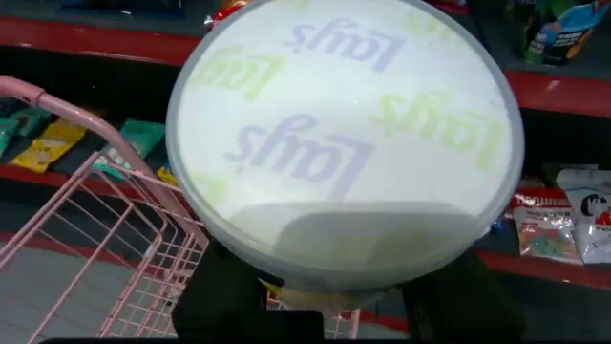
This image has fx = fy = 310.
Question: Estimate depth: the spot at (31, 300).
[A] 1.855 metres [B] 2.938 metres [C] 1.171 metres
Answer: [C]

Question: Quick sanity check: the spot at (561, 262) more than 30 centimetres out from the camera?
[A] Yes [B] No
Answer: [A]

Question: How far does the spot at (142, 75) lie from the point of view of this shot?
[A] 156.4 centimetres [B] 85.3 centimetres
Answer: [B]

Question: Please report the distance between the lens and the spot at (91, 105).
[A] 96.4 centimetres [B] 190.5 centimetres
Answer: [A]

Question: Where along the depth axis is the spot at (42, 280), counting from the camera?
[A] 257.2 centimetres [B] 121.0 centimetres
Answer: [B]

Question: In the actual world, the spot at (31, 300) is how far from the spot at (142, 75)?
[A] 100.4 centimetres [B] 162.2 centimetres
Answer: [A]

